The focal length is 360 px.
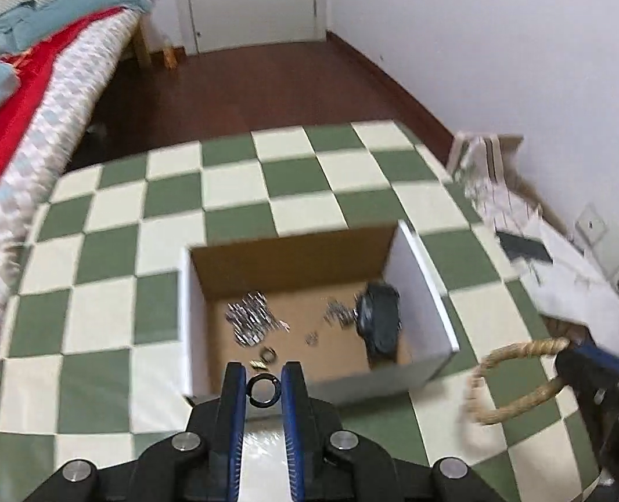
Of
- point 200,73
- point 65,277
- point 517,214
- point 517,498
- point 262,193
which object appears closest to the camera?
point 517,498

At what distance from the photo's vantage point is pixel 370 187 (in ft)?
1.409

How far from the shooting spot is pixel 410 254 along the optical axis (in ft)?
0.905

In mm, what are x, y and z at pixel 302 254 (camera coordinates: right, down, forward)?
(-5, 3, 295)

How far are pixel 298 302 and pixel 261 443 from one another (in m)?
0.129

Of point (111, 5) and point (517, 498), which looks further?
point (111, 5)

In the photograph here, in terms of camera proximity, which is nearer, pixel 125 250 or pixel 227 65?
pixel 125 250

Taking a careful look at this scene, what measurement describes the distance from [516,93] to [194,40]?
1903mm

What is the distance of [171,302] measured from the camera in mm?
311

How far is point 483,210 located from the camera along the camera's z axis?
30.48 inches

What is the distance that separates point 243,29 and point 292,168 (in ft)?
6.730

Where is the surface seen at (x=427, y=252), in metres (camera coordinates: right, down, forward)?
(0.126, 0.000, 0.367)

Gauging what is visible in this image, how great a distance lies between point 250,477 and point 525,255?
0.725 meters

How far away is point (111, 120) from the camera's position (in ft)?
4.654

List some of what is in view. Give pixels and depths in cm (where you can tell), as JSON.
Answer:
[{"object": "open cardboard box", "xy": [427, 291], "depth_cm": 25.4}, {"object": "small ring", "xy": [268, 353]}, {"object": "black ring", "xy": [264, 388]}, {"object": "green-and-white checked table", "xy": [119, 245], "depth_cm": 35.3}, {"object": "black pouch", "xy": [380, 317], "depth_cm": 25.7}]

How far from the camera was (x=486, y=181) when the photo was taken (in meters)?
0.842

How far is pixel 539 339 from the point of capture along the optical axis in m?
0.304

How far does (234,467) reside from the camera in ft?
0.227
